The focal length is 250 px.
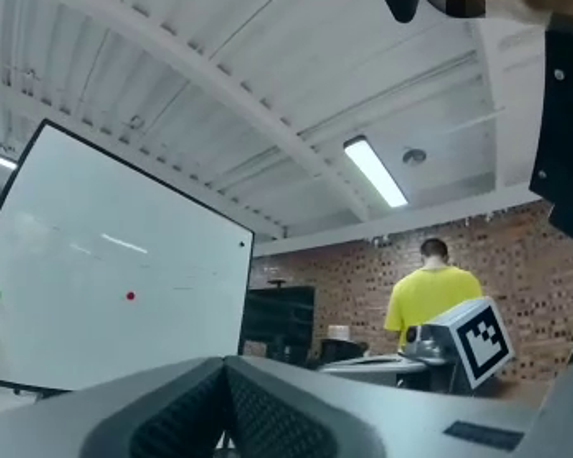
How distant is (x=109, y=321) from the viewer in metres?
0.833

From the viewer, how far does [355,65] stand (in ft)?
6.681

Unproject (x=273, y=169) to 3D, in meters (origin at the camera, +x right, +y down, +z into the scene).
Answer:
(-0.177, -0.870, 3.592)

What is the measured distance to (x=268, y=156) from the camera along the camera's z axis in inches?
129.94

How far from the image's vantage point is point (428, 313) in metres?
1.561

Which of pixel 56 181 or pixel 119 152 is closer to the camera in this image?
pixel 56 181

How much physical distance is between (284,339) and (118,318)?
115.38 inches

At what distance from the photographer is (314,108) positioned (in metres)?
2.515

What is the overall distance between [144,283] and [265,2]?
2.106 metres

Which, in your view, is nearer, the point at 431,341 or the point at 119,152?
the point at 431,341

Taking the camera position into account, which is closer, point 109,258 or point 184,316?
point 109,258

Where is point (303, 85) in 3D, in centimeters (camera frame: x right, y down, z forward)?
(20.4, -137.8, 224.1)

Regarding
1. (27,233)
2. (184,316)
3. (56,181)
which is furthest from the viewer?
(184,316)

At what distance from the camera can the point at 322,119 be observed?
2.661 meters

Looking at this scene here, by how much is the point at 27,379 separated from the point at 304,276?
13.892ft

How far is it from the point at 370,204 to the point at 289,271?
1.905 metres

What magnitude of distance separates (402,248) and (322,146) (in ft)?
6.505

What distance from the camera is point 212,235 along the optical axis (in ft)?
4.670

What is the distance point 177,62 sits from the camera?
1.682m

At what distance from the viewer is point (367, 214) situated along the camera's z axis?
4221mm

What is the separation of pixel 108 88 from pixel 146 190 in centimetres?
203.7

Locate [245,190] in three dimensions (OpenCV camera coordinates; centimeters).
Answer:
(-68.5, -64.9, 413.9)

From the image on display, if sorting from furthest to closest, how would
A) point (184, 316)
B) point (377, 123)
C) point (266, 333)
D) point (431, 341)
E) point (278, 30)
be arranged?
point (266, 333)
point (377, 123)
point (278, 30)
point (184, 316)
point (431, 341)
